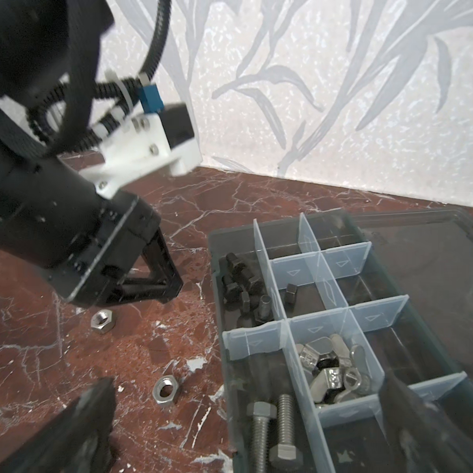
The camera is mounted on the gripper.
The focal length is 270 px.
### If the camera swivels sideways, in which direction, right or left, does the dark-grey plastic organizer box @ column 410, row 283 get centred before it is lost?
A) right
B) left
A

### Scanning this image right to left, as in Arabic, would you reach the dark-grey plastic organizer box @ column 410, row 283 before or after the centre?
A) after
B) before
B

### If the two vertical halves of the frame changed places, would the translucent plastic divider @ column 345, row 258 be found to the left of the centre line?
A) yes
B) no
A

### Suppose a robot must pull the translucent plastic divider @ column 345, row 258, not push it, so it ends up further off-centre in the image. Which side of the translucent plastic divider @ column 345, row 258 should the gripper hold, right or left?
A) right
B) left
A

